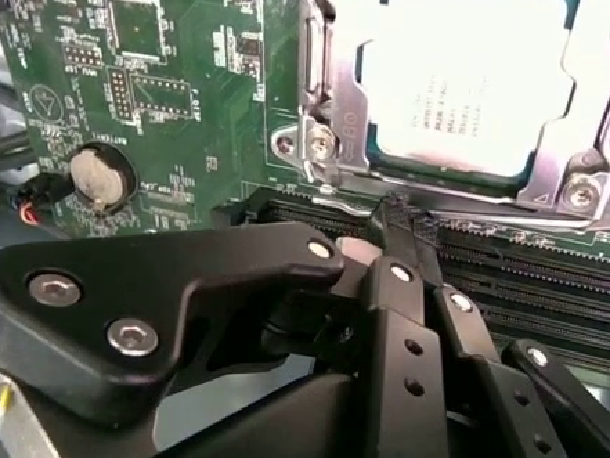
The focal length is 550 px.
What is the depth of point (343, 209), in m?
0.164
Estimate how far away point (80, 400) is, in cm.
6.6
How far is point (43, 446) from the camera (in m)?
0.064
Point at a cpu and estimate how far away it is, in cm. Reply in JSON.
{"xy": [469, 74], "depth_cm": 12.6}
